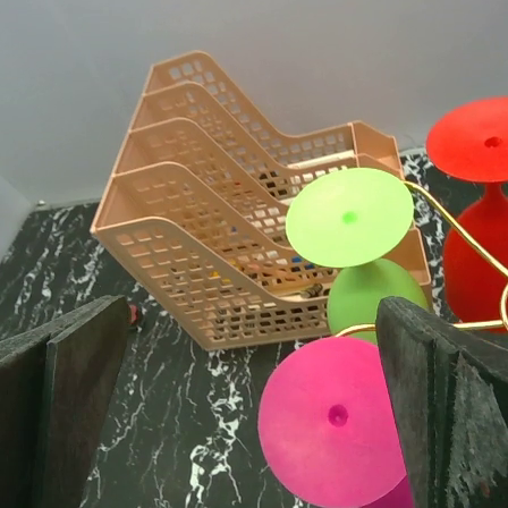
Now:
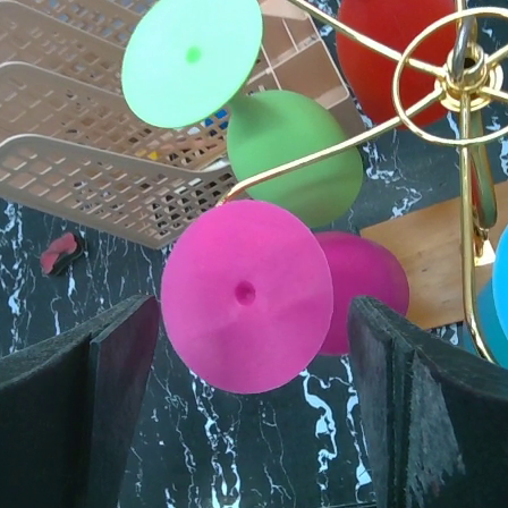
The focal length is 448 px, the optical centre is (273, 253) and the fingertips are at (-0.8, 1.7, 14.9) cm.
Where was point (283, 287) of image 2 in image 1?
[375, 423]
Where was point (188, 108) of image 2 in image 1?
[333, 255]
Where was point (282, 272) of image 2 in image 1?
[378, 410]
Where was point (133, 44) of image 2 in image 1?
[304, 194]
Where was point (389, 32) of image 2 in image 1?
[503, 254]
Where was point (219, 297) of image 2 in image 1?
[313, 411]
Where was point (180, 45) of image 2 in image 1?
[341, 207]
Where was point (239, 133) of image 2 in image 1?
[350, 283]
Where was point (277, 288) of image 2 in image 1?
[368, 422]
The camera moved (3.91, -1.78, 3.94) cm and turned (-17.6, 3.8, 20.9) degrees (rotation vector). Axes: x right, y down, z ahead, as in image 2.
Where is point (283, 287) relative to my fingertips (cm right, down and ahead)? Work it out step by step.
Match in image 1: (375, 423)
Lens distortion: small
Corrected for the turn = (375, 423) rotated by (17.6, -3.8, -20.9) degrees = (366, 241)
Parallax in x = 366 - 283 = 83 px
Pixels from centre = 366 - 273 = 93 px
Depth = (focal length × move right - pixels from centre × move ahead) / parallax = (448 × 3.91 - 93 × 3.94) / 83 = (1751.68 - 366.42) / 83 = 1385.26 / 83 = 16.7 cm
Right of the camera = (x - centre x) × depth / focal length = (283 - 273) × 16.7 / 448 = 0.4 cm
Down from the camera = (y - centre y) × depth / focal length = (287 - 253) × 16.7 / 448 = 1.3 cm
Offset = (right, down, depth) - fingertips = (0.4, 1.3, 16.7) - (-0.8, 1.7, 14.9) = (1.2, -0.4, 1.8) cm
Between the fingers? maybe
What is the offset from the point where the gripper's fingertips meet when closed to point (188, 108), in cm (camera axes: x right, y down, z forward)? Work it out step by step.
Match in image 1: (333, 255)
Lens distortion: small
Corrected for the turn = (333, 255) rotated by (17.6, -3.8, -20.9) degrees = (277, 99)
Parallax in x = 277 - 188 = 89 px
Pixels from centre = 277 - 273 = 4 px
Depth = (focal length × move right - pixels from centre × move ahead) / parallax = (448 × 3.91 - 4 × 3.94) / 89 = (1751.68 - 15.76) / 89 = 1735.92 / 89 = 19.5 cm
Right of the camera = (x - centre x) × depth / focal length = (188 - 273) × 19.5 / 448 = -3.7 cm
Down from the camera = (y - centre y) × depth / focal length = (108 - 253) × 19.5 / 448 = -6.3 cm
Offset = (right, down, depth) - fingertips = (-3.7, -6.3, 19.5) - (-0.8, 1.7, 14.9) = (-2.9, -8.0, 4.6) cm
Between the fingers? no
